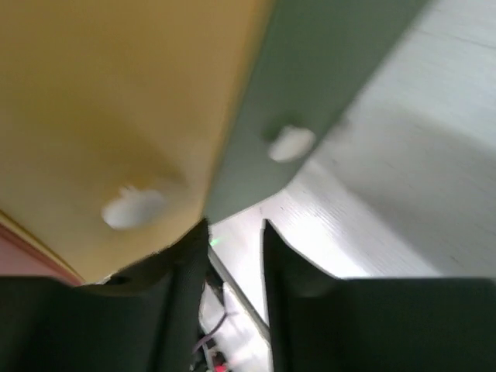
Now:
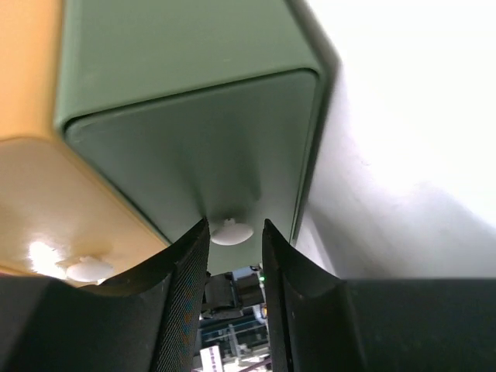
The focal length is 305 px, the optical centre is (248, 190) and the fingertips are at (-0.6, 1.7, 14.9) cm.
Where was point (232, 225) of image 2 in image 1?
[289, 133]
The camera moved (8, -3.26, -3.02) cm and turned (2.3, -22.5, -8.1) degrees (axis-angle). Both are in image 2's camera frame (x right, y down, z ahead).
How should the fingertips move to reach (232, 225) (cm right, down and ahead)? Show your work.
Match in image 1: (289, 133)
Lens distortion: small
Without the rotation = (289, 133) rotated by (-2.3, 22.5, 8.1) degrees = (432, 155)
Shift in x = 432 − 232 = 200 px
Pixels from centre = 432 − 248 = 184 px
Depth = (focal length × move right − pixels from centre × move ahead) / shift = (305 × 8 − 184 × (-3.02)) / 200 = (2440 − (-555.68)) / 200 = 2995.68 / 200 = 15.0 cm
Right of the camera = (x − centre x) × depth / focal length = (232 − 248) × 15.0 / 305 = -0.8 cm
Down from the camera = (y − centre y) × depth / focal length = (225 − 190) × 15.0 / 305 = 1.7 cm
From the fingertips = (right, down, depth) − fingertips = (-0.8, 1.7, 15.0) − (-0.6, 1.7, 14.9) = (-0.2, 0.0, 0.1) cm
Between the fingers? yes
